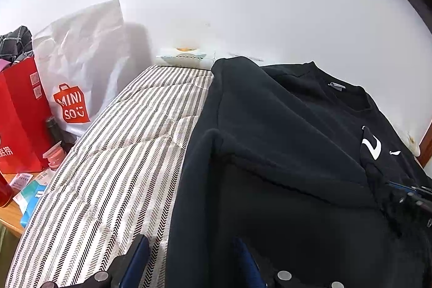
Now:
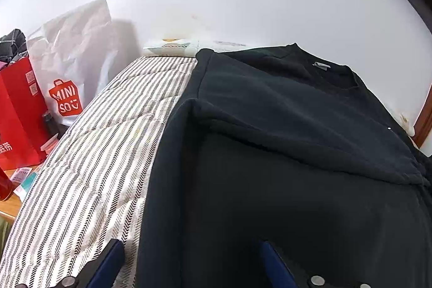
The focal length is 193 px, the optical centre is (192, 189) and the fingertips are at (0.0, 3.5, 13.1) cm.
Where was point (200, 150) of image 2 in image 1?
[221, 186]
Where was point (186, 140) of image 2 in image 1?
[209, 175]
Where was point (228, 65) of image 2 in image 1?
[245, 84]
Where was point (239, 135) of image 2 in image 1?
[258, 171]
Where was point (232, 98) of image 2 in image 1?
[251, 130]
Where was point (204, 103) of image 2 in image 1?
[225, 136]
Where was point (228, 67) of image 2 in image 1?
[245, 86]
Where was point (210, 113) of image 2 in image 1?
[231, 149]
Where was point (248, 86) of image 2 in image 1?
[266, 111]
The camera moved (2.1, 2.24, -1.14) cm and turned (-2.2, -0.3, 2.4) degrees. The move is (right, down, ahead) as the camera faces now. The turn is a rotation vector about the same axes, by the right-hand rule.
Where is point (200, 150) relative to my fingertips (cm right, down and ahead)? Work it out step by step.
Same point in image 1: (221, 186)
Lens distortion: small
Corrected for the turn = (221, 186) rotated by (2.2, 0.3, -2.4) degrees = (222, 177)
Disparity in y = 177 - 150 = 27 px
Pixels from centre = 177 - 189 = -12 px
Depth = (focal length × move down - pixels from centre × move ahead) / disparity = (193 × 2.24 - (-12) × (-1.14)) / 27 = (432.32 - 13.68) / 27 = 418.64 / 27 = 15.5 cm
Right of the camera = (x - centre x) × depth / focal length = (200 - 192) × 15.5 / 193 = 0.6 cm
Down from the camera = (y - centre y) × depth / focal length = (150 - 189) × 15.5 / 193 = -3.1 cm
From the fingertips = (right, down, depth) - fingertips = (0.6, -3.1, 15.5) - (0.0, 3.5, 13.1) = (0.6, -6.6, 2.4) cm
Would closing now pinch that exact spot? no
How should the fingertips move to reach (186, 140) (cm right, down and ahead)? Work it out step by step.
Same point in image 1: (209, 175)
Lens distortion: small
Corrected for the turn = (209, 175) rotated by (2.2, 0.3, -2.4) degrees = (209, 167)
Disparity in y = 167 - 140 = 27 px
Pixels from centre = 167 - 189 = -22 px
Depth = (focal length × move down - pixels from centre × move ahead) / disparity = (193 × 2.24 - (-22) × (-1.14)) / 27 = (432.32 - 25.08) / 27 = 407.24 / 27 = 15.1 cm
Right of the camera = (x - centre x) × depth / focal length = (186 - 192) × 15.1 / 193 = -0.5 cm
Down from the camera = (y - centre y) × depth / focal length = (140 - 189) × 15.1 / 193 = -3.8 cm
From the fingertips = (right, down, depth) - fingertips = (-0.5, -3.8, 15.1) - (0.0, 3.5, 13.1) = (-0.5, -7.3, 2.0) cm
Would closing now pinch that exact spot? no
